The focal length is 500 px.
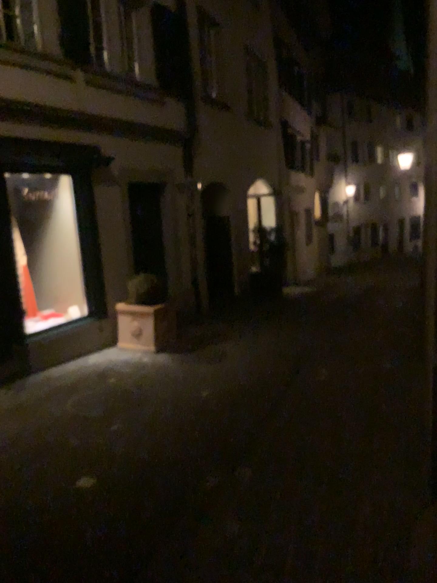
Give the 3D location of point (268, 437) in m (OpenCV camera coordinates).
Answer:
(0.35, 1.04, 3.38)

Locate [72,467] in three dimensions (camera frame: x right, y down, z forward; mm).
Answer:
(-893, 1121, 3059)

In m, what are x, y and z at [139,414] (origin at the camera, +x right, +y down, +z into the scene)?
(-0.61, 1.01, 3.85)

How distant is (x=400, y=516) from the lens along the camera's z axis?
2373 mm

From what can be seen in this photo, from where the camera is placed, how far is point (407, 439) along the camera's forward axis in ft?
10.4

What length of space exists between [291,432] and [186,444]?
28.5 inches

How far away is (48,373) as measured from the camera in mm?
4977

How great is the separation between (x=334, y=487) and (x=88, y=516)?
4.27ft

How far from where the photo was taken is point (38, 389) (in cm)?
451

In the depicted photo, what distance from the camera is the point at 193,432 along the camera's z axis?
349 centimetres

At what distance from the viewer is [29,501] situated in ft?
8.85

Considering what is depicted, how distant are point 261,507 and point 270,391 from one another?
1.76 metres

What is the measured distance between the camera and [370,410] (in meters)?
3.70

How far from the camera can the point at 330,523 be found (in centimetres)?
236

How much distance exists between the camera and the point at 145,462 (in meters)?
3.08
